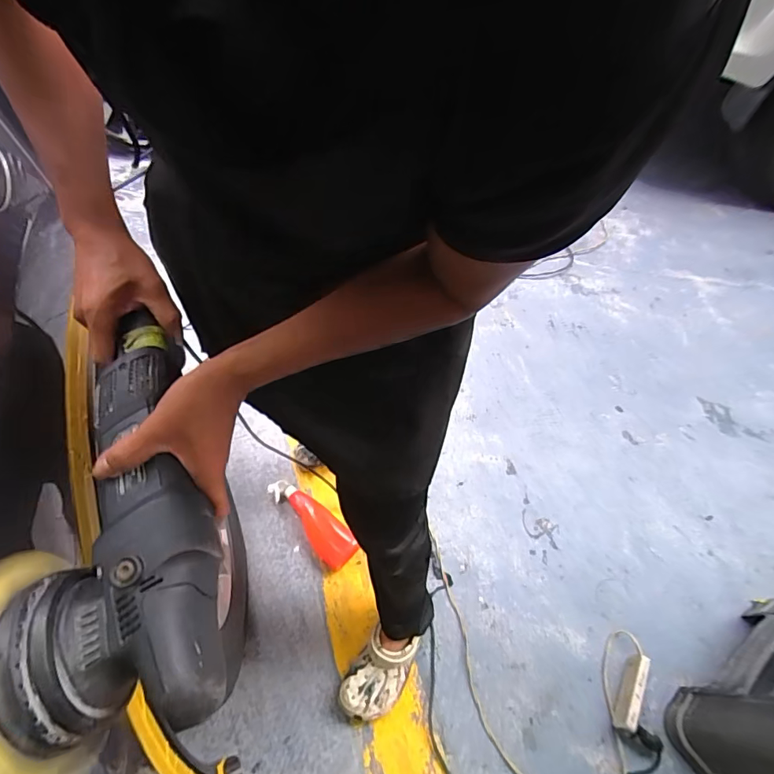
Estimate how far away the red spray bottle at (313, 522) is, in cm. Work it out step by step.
Endpoints: (280, 480), (343, 566)
Physical size ≈ 29.9 cm
Size in pixels = √((343 - 280)² + (566 - 480)²) = 107 px
Focal length ≈ 450 px
Depth = focal length · physical size / size in pixels = 450 · 29.9 / 107 = 125.7 cm
